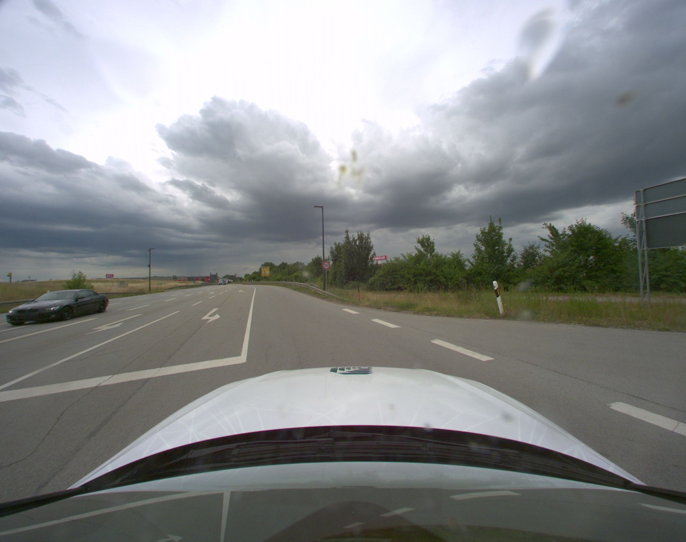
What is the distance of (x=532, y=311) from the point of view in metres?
7.91

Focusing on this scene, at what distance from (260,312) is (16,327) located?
31.7ft

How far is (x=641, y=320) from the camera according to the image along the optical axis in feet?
21.0

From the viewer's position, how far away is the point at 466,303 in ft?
33.7

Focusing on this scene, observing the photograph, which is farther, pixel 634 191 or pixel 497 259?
pixel 497 259

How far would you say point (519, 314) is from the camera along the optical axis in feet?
24.7

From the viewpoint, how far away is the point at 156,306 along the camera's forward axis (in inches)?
661

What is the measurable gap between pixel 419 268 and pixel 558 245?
906 centimetres

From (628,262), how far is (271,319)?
1883 centimetres

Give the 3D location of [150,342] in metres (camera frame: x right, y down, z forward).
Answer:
(-5.08, 1.85, 6.62)

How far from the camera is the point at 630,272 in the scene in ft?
44.6

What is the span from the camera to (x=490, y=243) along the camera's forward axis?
58.2ft

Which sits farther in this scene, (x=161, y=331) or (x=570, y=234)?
(x=570, y=234)

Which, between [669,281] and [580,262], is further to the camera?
[580,262]

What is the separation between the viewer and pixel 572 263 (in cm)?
1521

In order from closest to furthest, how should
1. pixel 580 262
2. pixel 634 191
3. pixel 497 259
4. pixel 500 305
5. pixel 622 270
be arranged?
pixel 500 305, pixel 634 191, pixel 622 270, pixel 580 262, pixel 497 259

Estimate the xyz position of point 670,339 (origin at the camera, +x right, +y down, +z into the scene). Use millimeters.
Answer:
(6013, 1284, 4781)

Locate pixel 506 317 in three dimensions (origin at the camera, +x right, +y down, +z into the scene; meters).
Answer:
(4.60, 1.38, 7.45)

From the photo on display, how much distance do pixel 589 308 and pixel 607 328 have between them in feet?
6.95

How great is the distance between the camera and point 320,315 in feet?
31.6

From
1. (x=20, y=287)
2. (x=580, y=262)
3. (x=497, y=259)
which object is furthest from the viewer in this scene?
(x=20, y=287)

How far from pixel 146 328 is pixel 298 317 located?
5.01 meters

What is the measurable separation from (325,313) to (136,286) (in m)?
61.5
